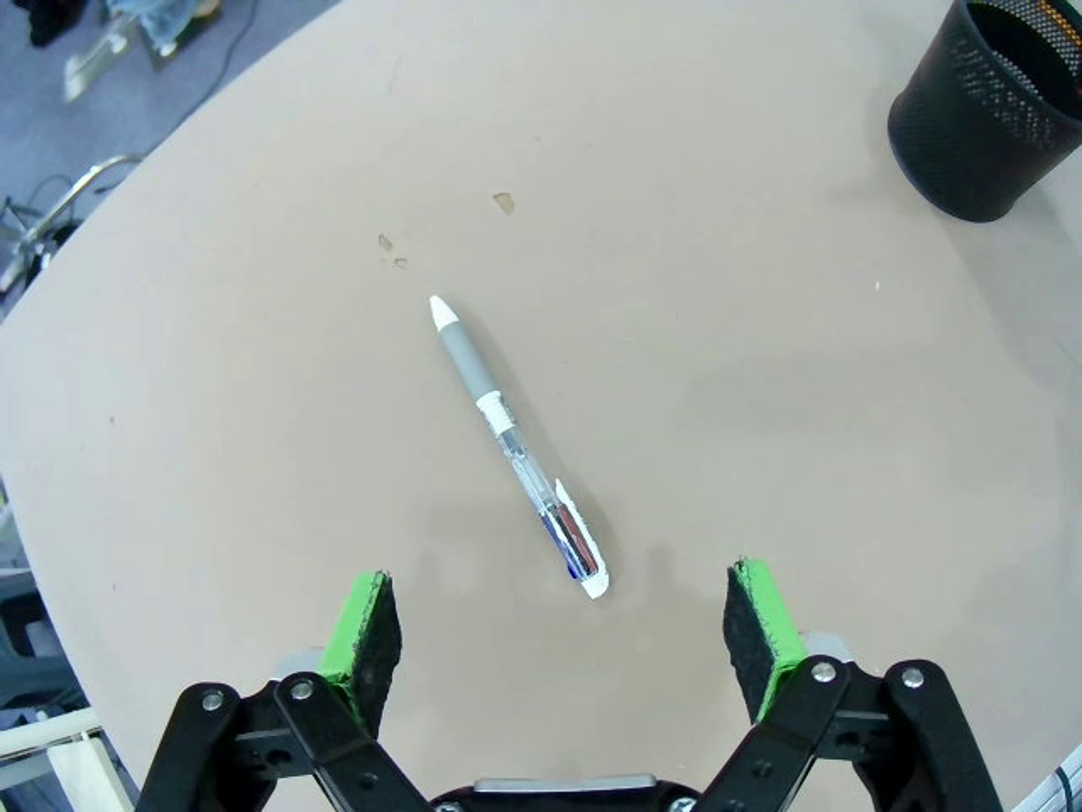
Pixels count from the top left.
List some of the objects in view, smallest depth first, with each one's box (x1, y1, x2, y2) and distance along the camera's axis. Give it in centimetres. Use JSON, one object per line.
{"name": "black mesh pen holder", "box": [888, 0, 1082, 222], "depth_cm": 15.8}
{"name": "multicolor ballpoint pen", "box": [429, 296, 609, 599], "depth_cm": 23.4}

